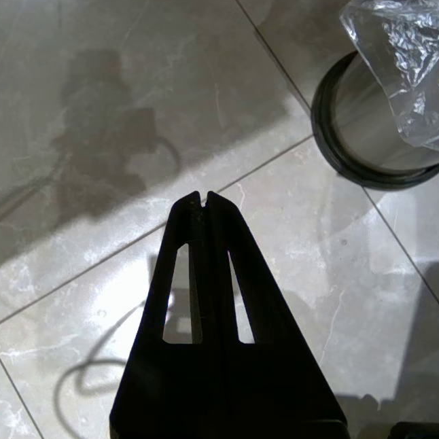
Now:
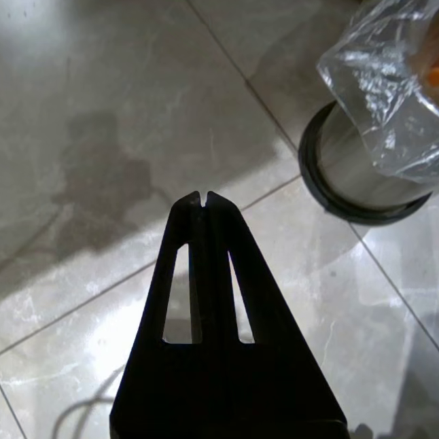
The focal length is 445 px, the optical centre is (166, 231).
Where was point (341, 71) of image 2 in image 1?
[368, 22]
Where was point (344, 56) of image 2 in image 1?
[373, 5]
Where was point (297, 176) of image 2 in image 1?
[309, 136]
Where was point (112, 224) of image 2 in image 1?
[110, 189]
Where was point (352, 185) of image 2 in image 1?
[368, 148]
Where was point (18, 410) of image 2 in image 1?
[17, 380]
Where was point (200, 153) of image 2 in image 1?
[204, 110]
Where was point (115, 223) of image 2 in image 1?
[114, 188]
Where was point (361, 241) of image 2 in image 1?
[375, 207]
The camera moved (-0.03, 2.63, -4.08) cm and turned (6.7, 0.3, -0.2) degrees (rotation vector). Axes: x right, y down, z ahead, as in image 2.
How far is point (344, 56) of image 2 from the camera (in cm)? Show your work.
In image 1: (373, 5)
Lens distortion: small
Corrected for the turn = (373, 5) rotated by (-6.7, -0.3, 0.2) degrees = (361, 68)
Shift in x = 361 - 344 = 17 px
Pixels from centre = 361 - 166 = 195 px
Depth = (focal length · move right - pixels from centre · move ahead) / shift = (445 · (-0.03) - 195 · (-4.08)) / 17 = (-13.35 - (-795.6)) / 17 = 782.25 / 17 = 46.0 cm
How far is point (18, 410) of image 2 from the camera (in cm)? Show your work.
In image 1: (17, 380)
Lens distortion: small
Corrected for the turn = (17, 380) rotated by (-6.7, -0.3, 0.2) degrees = (7, 440)
Shift in y = 440 - 410 = 30 px
Pixels from centre = 440 - 231 = 209 px
Depth = (focal length · move down - pixels from centre · move ahead) / shift = (445 · 2.63 - 209 · (-4.08)) / 30 = (1170.35 - (-852.72)) / 30 = 2023.07 / 30 = 67.4 cm
